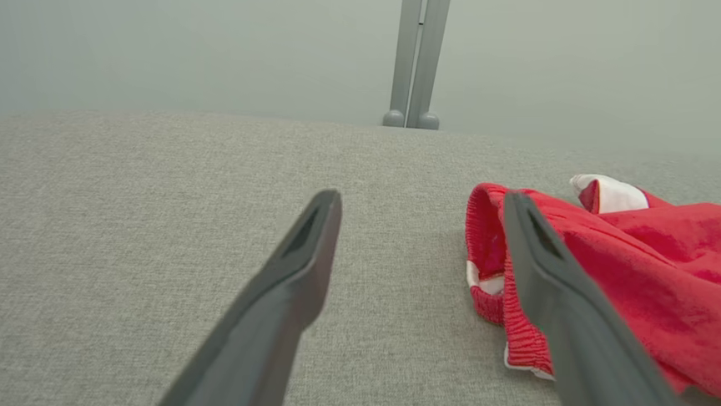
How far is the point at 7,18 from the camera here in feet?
2.100

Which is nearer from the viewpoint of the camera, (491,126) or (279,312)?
(279,312)

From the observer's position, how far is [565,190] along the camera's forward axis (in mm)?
346

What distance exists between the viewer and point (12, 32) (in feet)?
2.144

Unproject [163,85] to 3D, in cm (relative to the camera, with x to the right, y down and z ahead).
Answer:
(-33.0, -20.0, 71.7)

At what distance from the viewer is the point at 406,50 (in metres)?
0.693

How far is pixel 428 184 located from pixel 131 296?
0.219 m

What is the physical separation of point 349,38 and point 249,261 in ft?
1.719

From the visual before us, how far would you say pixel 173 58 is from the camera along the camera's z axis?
689 mm

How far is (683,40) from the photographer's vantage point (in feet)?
2.245

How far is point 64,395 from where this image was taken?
19.6 centimetres

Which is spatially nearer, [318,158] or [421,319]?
[421,319]

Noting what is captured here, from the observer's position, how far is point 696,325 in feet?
0.601

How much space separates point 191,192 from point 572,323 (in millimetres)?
292

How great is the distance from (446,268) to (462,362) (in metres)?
0.065

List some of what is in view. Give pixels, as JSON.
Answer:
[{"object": "waistband", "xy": [494, 272]}]

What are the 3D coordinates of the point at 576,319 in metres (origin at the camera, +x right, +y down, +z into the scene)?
(0.037, 0.020, 0.067)

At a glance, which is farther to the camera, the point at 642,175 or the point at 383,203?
the point at 642,175
